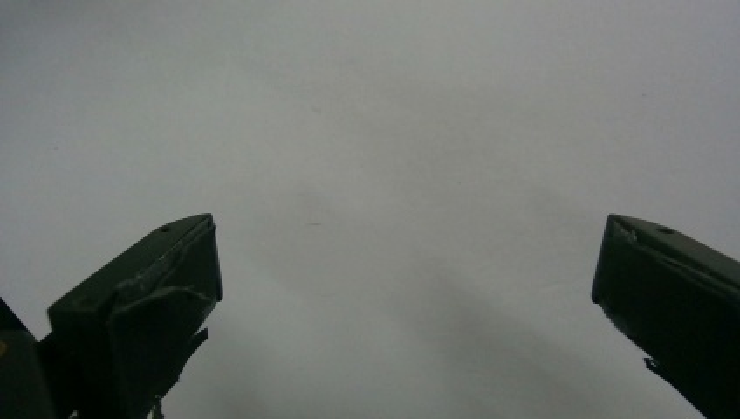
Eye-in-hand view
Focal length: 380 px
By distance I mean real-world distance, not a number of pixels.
point [180, 343] ↔ point [522, 208] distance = 13.3cm
depth at point [328, 220] = 16.7cm
closer one (point [297, 27], point [180, 343]) = Point [180, 343]
